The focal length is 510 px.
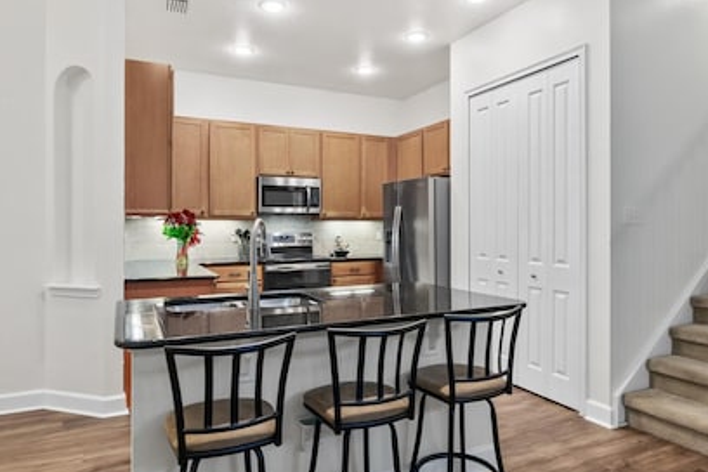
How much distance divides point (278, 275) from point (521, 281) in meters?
2.58

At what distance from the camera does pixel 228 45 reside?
4755 millimetres

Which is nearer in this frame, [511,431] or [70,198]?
[511,431]

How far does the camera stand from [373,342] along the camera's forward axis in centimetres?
226

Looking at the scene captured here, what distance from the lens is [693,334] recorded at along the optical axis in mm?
3286

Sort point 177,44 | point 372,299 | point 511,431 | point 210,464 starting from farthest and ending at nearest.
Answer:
point 177,44 > point 511,431 > point 372,299 > point 210,464

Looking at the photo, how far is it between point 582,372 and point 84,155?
3632mm

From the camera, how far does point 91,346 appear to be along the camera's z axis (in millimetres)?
3472

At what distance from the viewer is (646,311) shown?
129 inches

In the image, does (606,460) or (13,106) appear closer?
(606,460)

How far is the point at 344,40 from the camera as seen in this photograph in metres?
4.54

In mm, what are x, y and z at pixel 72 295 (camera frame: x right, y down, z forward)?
(-1884, 400, 3498)

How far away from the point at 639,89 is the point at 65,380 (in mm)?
4263

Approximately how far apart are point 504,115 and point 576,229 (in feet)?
3.71

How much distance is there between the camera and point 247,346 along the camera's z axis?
1.58 m

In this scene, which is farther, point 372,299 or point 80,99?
point 80,99

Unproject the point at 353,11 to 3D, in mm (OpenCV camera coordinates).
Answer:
(1, -1740, 3910)

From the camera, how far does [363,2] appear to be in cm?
375

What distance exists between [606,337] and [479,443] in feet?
3.79

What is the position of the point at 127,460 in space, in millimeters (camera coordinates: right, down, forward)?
(-1199, 1195, 2772)

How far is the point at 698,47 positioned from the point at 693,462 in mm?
2714

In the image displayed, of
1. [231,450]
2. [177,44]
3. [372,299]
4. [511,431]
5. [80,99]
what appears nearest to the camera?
[231,450]

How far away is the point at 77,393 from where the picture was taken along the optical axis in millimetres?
3500
